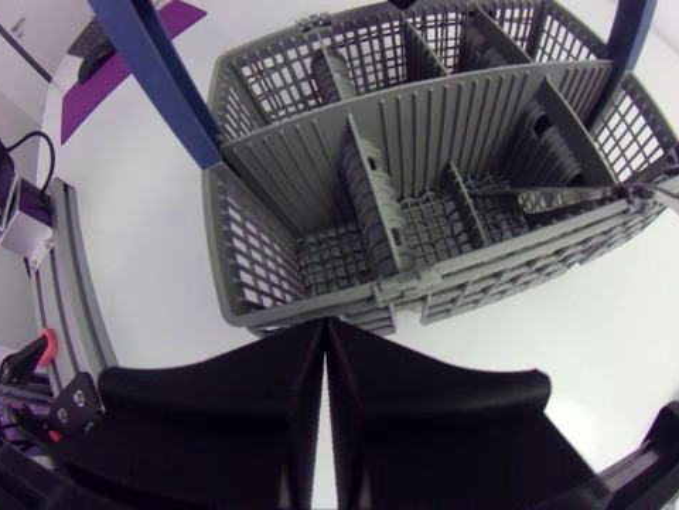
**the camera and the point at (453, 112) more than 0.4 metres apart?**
no

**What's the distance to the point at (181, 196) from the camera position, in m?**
about 0.274 metres

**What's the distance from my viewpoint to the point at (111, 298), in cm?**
about 25.7 centimetres

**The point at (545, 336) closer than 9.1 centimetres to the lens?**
no

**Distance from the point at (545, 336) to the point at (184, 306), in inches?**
about 10.6 inches

